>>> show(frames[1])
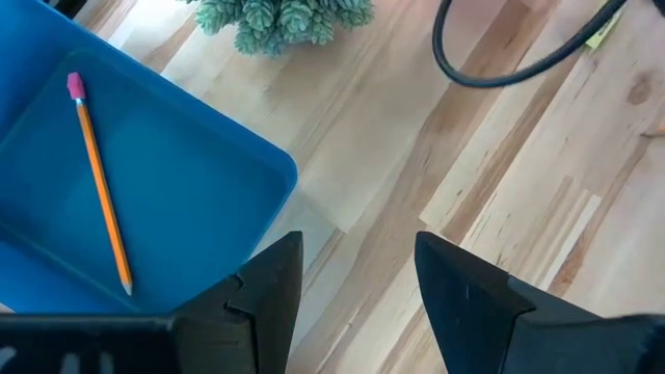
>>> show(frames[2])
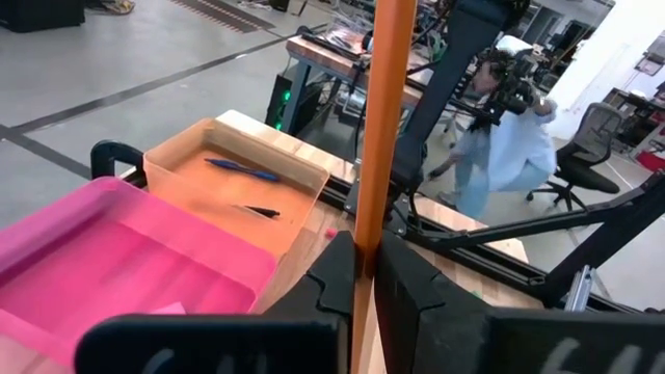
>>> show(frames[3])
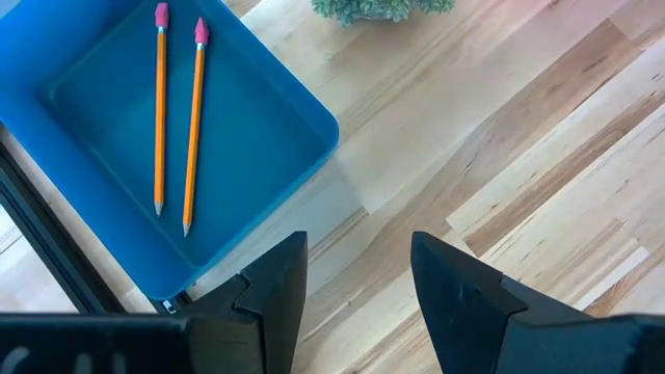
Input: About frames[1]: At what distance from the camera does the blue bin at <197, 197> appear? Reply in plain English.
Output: The blue bin at <197, 197> sits 0.295 metres from the camera.
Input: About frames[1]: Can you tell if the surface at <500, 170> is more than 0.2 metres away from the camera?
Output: Yes
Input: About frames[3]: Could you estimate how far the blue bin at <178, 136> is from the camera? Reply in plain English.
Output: The blue bin at <178, 136> sits 0.312 metres from the camera.
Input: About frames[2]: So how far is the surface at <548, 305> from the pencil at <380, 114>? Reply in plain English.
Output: Measured point to point, the surface at <548, 305> and the pencil at <380, 114> are 0.716 metres apart.
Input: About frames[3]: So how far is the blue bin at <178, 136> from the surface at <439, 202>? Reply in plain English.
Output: The blue bin at <178, 136> and the surface at <439, 202> are 0.245 metres apart.
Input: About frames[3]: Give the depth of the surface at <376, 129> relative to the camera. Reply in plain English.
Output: From the lens, the surface at <376, 129> is about 0.303 metres away.
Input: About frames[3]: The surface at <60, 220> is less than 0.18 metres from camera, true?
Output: No
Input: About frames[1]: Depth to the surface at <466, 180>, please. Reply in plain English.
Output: From the lens, the surface at <466, 180> is about 0.304 metres away.
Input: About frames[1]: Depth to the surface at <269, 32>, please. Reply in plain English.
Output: The photo places the surface at <269, 32> at a depth of 0.228 metres.
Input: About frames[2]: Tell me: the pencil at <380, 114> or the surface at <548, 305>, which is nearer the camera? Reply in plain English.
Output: From the camera's viewpoint, the closer of the pencil at <380, 114> and the surface at <548, 305> is the pencil at <380, 114>.
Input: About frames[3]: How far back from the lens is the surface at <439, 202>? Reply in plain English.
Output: The surface at <439, 202> lies at roughly 0.295 metres from the camera.
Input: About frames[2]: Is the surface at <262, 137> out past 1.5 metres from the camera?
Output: No
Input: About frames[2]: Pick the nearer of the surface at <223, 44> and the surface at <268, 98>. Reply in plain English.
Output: Of the surface at <223, 44> and the surface at <268, 98>, the shallower in depth is the surface at <268, 98>.
